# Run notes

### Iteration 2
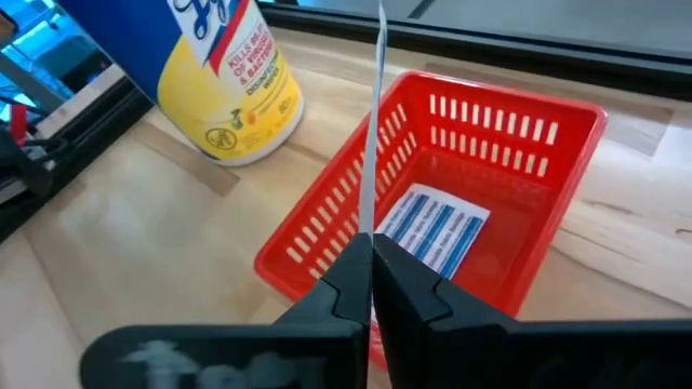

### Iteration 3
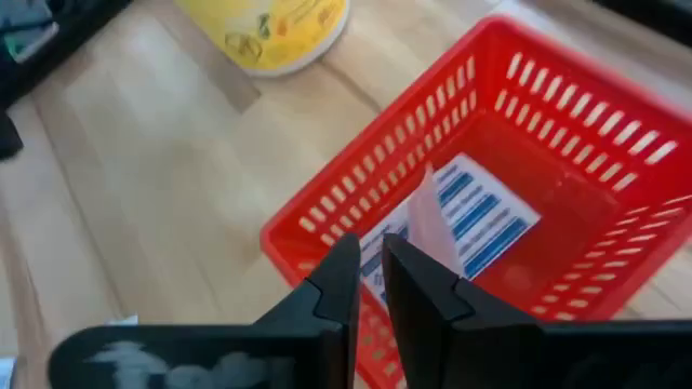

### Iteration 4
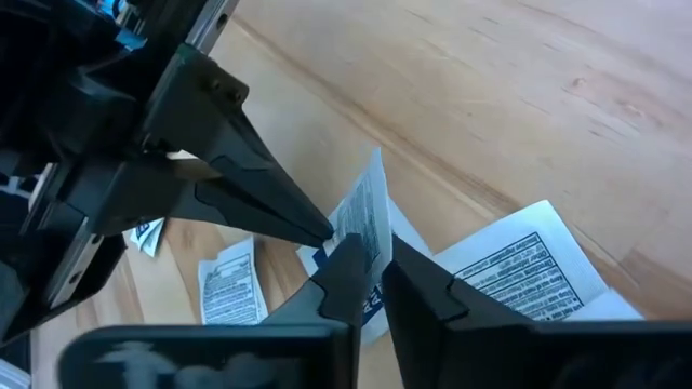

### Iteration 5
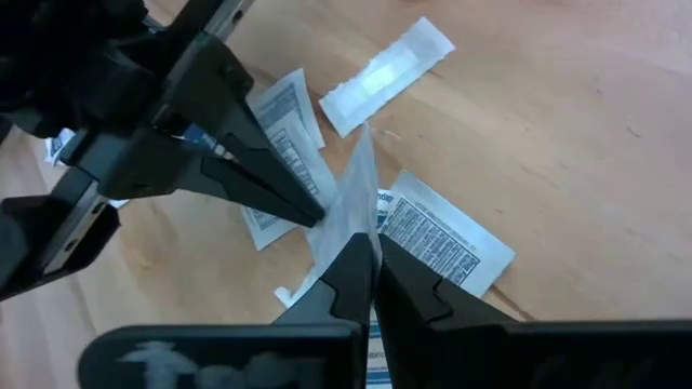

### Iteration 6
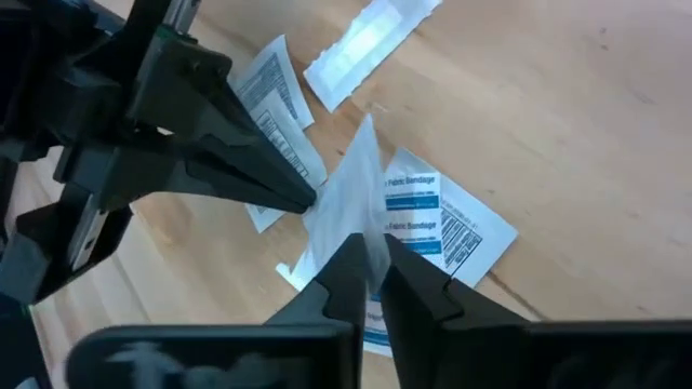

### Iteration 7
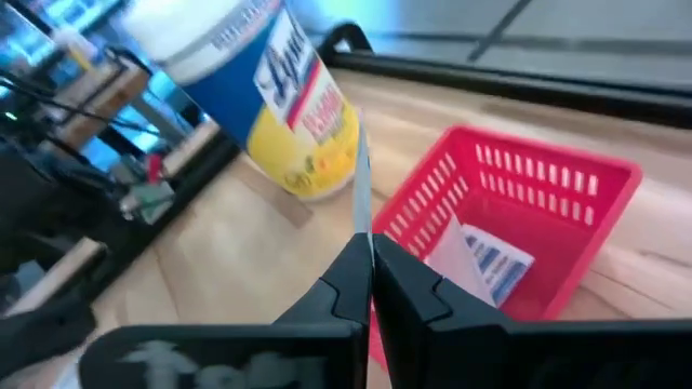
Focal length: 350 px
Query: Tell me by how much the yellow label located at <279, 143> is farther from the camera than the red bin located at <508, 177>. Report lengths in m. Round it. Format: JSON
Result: {"answer_m": 0.06}
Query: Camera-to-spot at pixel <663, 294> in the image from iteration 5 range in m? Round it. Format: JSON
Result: {"answer_m": 0.09}
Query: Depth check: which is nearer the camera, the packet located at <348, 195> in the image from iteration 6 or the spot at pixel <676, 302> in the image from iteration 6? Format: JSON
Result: {"answer": "spot at pixel <676, 302> in the image from iteration 6"}
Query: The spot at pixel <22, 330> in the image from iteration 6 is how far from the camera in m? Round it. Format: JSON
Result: {"answer_m": 0.38}
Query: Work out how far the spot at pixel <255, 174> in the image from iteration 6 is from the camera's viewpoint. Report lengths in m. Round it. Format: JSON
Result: {"answer_m": 0.14}
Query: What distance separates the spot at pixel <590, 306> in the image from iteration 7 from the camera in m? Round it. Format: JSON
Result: {"answer_m": 0.19}
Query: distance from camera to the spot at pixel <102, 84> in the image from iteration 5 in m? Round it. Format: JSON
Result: {"answer_m": 0.12}
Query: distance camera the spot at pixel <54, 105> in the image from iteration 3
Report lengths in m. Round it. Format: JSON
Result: {"answer_m": 0.32}
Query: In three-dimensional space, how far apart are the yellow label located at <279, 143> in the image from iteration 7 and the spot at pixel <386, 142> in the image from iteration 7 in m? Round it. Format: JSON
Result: {"answer_m": 0.12}
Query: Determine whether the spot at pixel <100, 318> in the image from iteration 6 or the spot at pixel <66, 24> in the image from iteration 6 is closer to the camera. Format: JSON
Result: {"answer": "spot at pixel <66, 24> in the image from iteration 6"}
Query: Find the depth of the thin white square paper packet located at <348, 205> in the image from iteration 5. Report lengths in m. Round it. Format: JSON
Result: {"answer_m": 0.14}
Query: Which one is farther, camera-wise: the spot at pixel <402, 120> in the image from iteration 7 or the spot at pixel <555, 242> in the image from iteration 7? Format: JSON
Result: {"answer": "spot at pixel <402, 120> in the image from iteration 7"}
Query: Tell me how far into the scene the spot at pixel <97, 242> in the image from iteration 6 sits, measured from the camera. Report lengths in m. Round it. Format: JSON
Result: {"answer_m": 0.17}
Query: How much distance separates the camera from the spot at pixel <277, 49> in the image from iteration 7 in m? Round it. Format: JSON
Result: {"answer_m": 0.26}
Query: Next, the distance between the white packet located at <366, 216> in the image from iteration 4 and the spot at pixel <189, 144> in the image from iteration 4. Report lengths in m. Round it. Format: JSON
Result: {"answer_m": 0.07}
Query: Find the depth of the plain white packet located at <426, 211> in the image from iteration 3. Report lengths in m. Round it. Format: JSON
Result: {"answer_m": 0.19}
